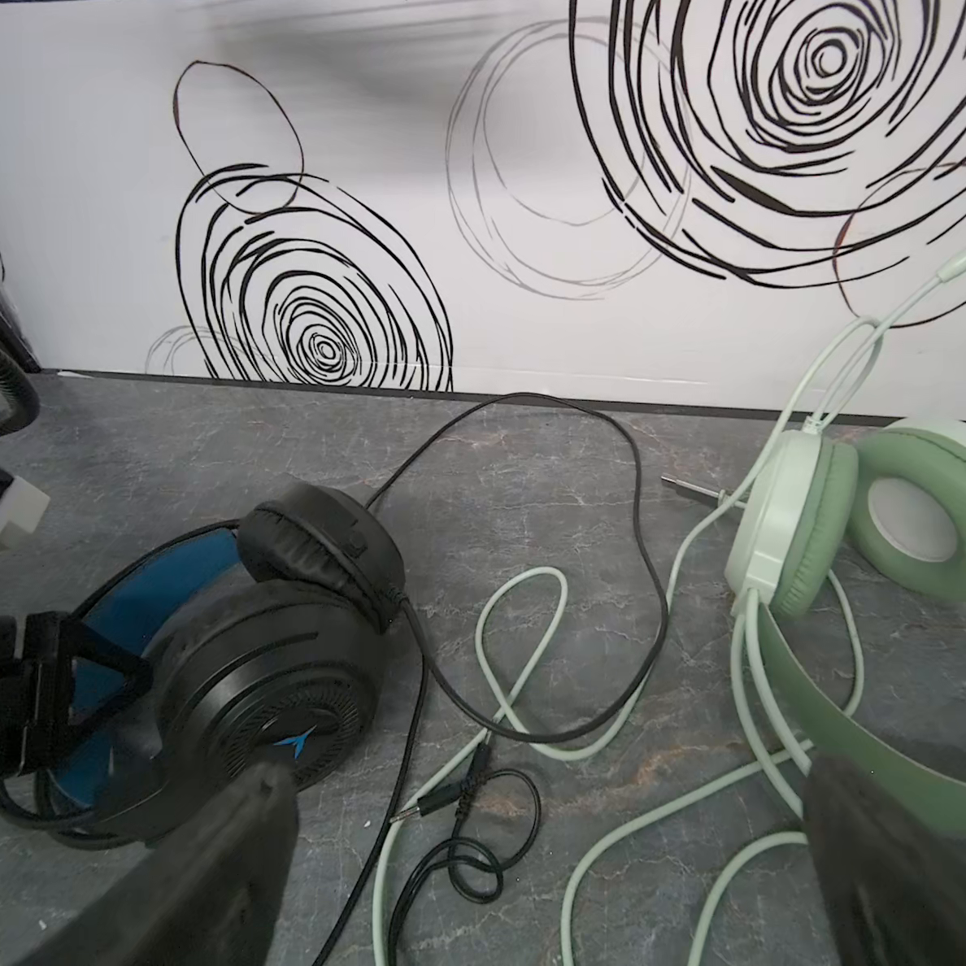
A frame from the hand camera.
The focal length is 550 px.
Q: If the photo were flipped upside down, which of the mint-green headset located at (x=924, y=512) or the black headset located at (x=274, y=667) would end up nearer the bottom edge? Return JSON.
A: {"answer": "the mint-green headset"}
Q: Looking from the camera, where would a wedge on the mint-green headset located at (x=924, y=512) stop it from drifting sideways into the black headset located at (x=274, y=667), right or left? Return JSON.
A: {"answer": "left"}
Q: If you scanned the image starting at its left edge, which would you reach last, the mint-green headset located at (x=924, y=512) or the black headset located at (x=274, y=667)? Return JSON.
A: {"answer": "the mint-green headset"}
